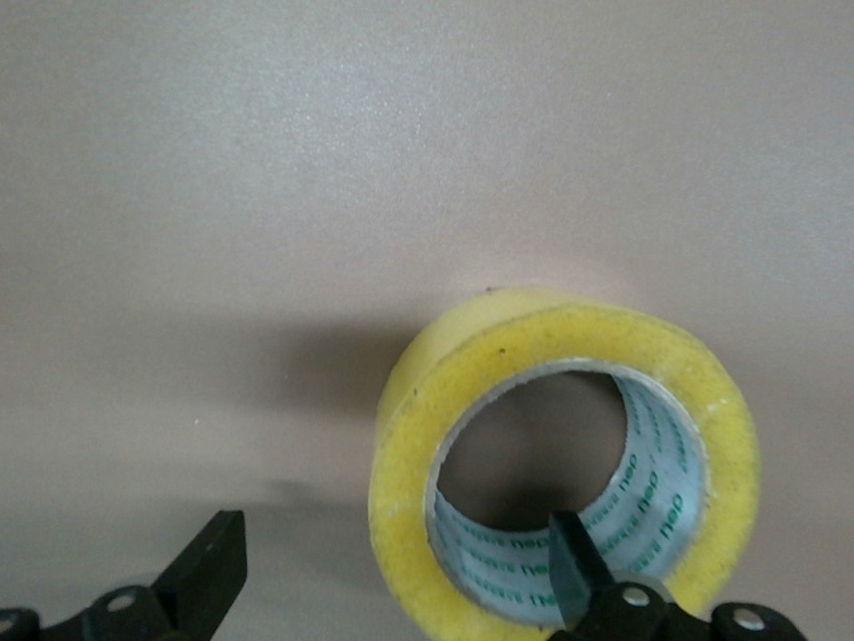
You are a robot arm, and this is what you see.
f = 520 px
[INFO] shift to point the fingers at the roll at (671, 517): Right: 3.3 inches, up: 0.2 inches
